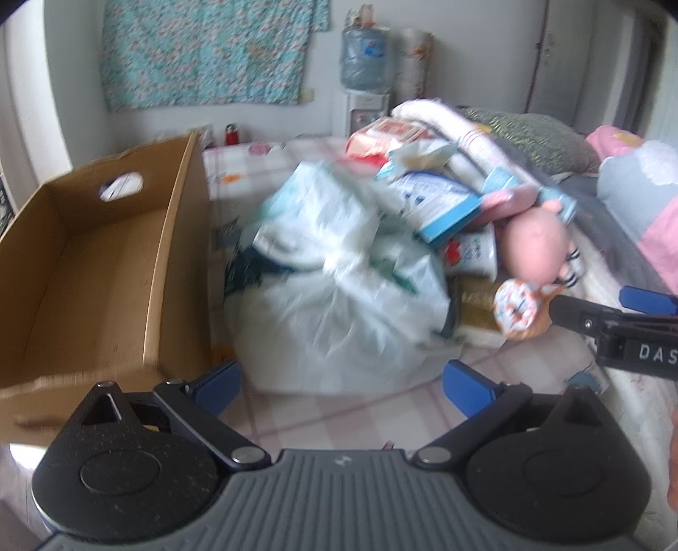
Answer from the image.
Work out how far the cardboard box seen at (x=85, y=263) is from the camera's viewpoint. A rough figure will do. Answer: Maybe 0.35 m.
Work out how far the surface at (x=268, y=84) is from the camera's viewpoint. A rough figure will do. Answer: Maybe 1.56 m.
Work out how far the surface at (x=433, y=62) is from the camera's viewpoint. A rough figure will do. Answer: Maybe 1.58 m.
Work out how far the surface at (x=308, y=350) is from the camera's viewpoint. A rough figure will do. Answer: Maybe 0.22 m.
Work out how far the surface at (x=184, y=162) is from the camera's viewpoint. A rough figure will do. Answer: Maybe 0.31 m.
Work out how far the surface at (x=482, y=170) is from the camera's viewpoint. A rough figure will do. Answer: Maybe 0.48 m.
